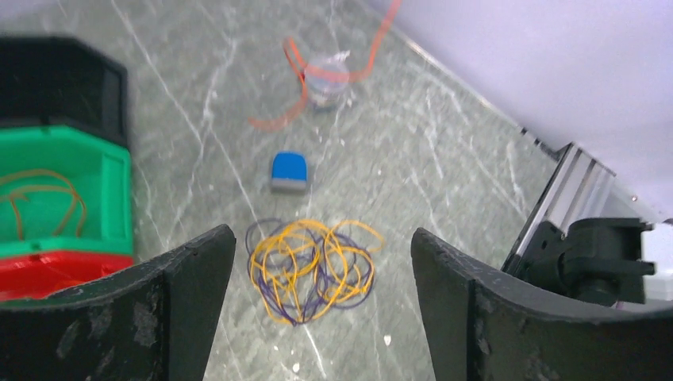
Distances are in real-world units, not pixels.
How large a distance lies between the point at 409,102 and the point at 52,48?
46.6cm

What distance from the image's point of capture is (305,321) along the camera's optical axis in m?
0.376

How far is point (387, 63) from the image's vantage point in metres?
0.582

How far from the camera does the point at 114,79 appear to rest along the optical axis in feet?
1.320

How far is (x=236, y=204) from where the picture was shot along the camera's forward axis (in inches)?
16.29

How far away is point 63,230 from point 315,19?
0.479 metres

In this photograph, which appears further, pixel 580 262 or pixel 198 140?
pixel 198 140

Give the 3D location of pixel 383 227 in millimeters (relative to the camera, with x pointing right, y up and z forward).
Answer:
(63, -45, 448)

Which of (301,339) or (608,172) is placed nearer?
(301,339)

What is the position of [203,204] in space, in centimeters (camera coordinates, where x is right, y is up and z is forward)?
(-15.6, -1.4, 40.4)

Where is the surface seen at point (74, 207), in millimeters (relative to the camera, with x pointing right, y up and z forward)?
(-281, -16, 365)

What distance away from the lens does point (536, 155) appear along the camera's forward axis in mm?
576

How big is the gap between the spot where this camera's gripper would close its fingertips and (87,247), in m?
0.262

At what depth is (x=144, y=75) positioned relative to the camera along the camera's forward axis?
457 mm

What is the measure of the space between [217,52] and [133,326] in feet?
1.660

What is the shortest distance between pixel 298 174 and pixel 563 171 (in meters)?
0.453

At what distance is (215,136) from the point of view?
446 mm

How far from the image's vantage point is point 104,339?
6.6 centimetres

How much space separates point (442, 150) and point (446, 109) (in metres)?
0.086

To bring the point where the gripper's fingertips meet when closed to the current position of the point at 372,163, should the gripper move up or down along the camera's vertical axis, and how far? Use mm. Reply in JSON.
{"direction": "up", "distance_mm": 58}

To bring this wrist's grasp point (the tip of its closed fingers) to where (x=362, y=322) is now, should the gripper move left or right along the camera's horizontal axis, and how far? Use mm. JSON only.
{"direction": "right", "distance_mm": 37}

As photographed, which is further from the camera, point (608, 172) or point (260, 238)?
point (608, 172)

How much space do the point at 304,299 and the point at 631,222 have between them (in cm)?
35.1

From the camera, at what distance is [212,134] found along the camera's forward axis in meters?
0.445

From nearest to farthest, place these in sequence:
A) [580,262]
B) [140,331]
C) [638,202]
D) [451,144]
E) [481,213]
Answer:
[140,331] → [580,262] → [481,213] → [451,144] → [638,202]

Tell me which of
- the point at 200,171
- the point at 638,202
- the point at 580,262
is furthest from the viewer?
the point at 638,202

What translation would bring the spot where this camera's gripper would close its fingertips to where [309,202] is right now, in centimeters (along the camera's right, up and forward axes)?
(-2.8, 0.5, 28.8)
